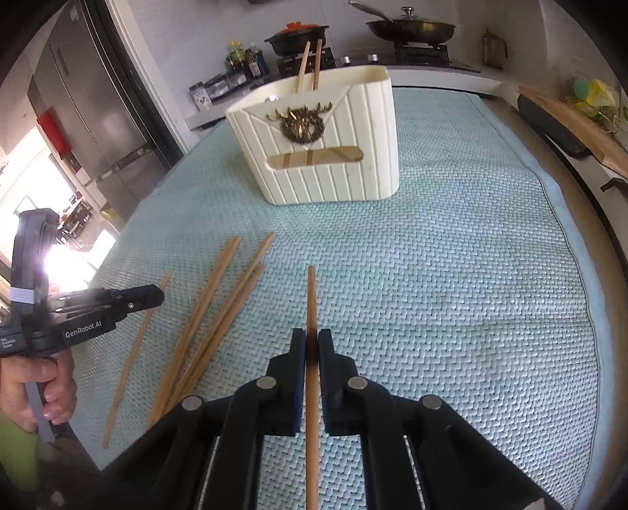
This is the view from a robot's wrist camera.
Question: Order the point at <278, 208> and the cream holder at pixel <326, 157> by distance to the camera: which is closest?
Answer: cream holder at pixel <326, 157>

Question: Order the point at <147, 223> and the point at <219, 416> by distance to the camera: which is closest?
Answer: point at <219, 416>

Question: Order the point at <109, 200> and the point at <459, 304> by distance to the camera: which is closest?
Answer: point at <459, 304>

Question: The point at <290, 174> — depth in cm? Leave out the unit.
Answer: 23

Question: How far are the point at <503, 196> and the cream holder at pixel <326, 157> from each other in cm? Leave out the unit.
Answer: 21

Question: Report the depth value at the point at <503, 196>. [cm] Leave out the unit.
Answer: 20

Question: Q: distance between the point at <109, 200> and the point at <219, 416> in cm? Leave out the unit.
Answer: 179

